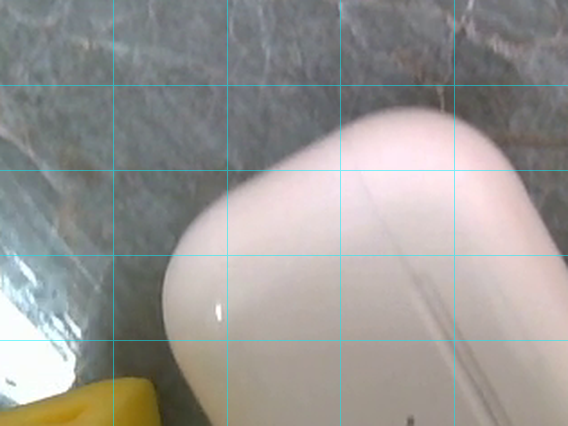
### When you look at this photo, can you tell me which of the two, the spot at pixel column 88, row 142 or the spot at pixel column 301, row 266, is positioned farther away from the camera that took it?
the spot at pixel column 88, row 142

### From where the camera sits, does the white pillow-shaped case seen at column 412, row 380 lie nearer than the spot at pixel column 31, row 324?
yes

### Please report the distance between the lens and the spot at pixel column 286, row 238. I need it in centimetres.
7.5 cm

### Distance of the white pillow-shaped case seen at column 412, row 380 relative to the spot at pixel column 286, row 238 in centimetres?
2.0 cm

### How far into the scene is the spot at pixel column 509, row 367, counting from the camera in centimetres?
7.2 cm

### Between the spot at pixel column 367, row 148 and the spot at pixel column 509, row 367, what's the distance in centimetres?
2.7 cm

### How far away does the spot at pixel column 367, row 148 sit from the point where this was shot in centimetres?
7.3 cm

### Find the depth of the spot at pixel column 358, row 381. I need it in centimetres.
7.4 cm

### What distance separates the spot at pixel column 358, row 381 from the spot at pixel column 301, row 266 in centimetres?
1.3 cm

